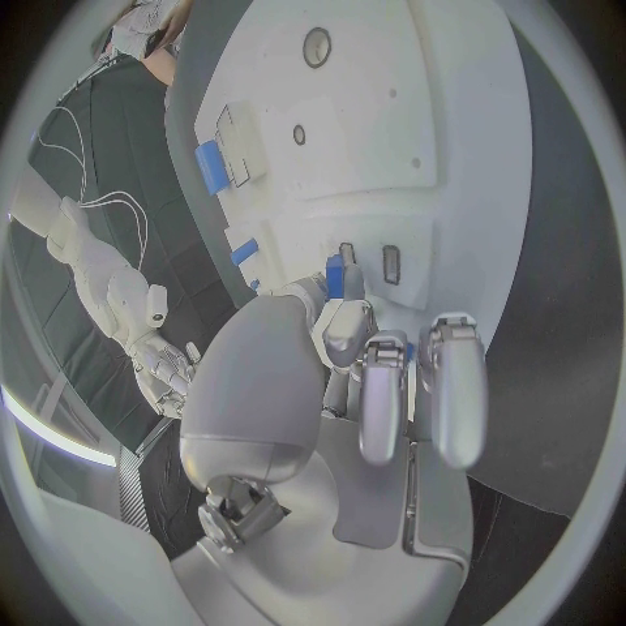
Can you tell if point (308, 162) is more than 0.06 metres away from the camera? Yes
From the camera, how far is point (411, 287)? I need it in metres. 0.109
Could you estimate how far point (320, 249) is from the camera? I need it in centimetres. 15.8
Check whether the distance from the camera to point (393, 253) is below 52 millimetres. No
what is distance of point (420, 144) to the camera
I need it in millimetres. 61
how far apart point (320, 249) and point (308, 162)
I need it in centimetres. 6.2
